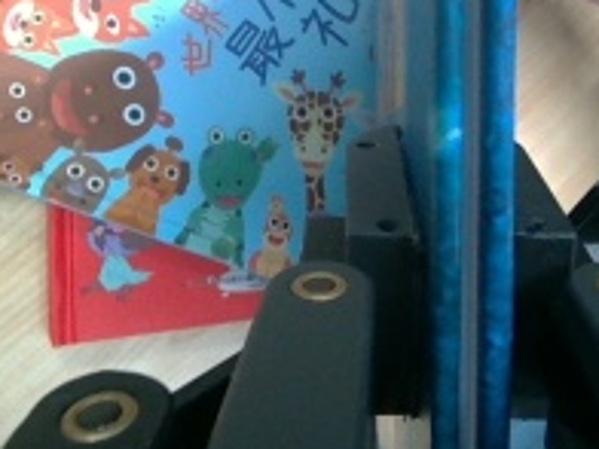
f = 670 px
Query: How much distance separates the camera from the surface at (x=126, y=151)?
Result: about 29.1 cm
Query: Give me the range from the camera to the red book at (x=117, y=291).
Result: about 30.7 cm
Query: Who's closer to the camera, the surface at (x=77, y=368) or the surface at (x=337, y=316)?
Result: the surface at (x=337, y=316)
Query: At what distance from the camera does the surface at (x=197, y=261) appear?
Result: about 32.1 cm
Query: Is it the case that the surface at (x=71, y=203) is closer to the camera than the surface at (x=218, y=279)?
Result: yes
Query: The surface at (x=142, y=251) — depth?
Result: about 30.9 cm
